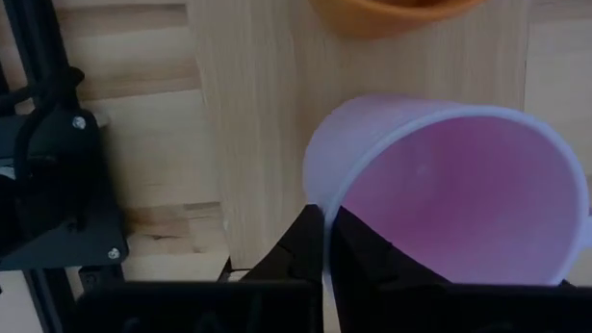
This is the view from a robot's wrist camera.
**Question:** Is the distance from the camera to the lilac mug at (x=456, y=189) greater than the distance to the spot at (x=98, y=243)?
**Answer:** No.

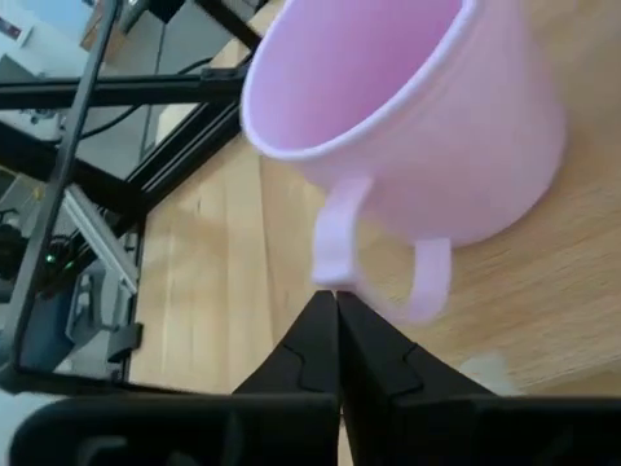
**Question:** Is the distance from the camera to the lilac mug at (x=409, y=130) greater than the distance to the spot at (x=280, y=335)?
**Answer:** No.

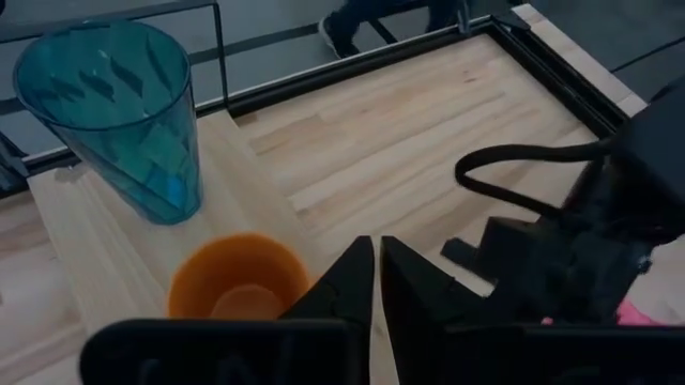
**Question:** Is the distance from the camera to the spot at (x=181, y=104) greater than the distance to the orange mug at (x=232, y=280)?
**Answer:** No.

